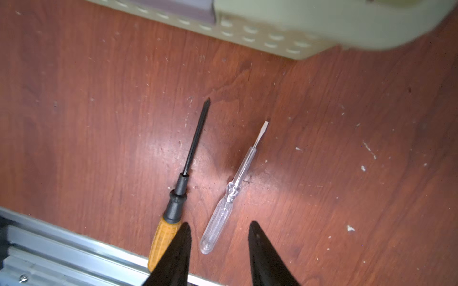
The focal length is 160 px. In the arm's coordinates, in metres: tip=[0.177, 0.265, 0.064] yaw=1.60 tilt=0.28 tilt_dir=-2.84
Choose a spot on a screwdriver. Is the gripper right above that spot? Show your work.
Screwdriver: pixel (223, 210)
Where the gripper would land: (227, 189)
Gap right in the picture ~ -0.004 m
Gap up in the picture ~ -0.018 m
Picture right, in the arm's axes = (cos(yaw), sin(yaw)) = (cos(1.60), sin(1.60)) = (-0.029, 1.000)
Picture up, in the arm's axes = (-sin(yaw), cos(yaw)) = (-1.000, -0.029)
Move = gap right * picture right + gap up * picture up = -0.004 * (-0.029, 1.000) + (-0.018) * (-1.000, -0.029) = (0.018, -0.003) m
New position = tip + move = (0.177, 0.265) + (0.018, -0.003) = (0.195, 0.262) m
Length of the move = sqrt(0.018**2 + (-0.003)**2) = 0.018 m
Lined up (within 0.02 m)? 0.018 < 0.02, so yes
